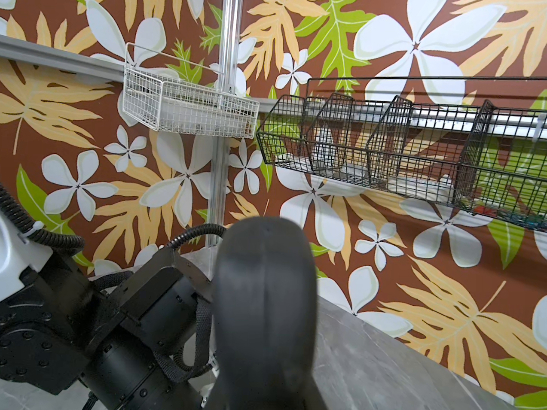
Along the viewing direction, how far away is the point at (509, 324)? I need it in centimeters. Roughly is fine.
47 cm.
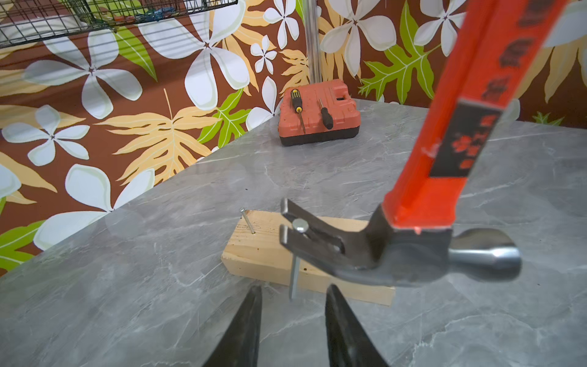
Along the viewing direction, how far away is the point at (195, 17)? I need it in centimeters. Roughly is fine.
46 cm.
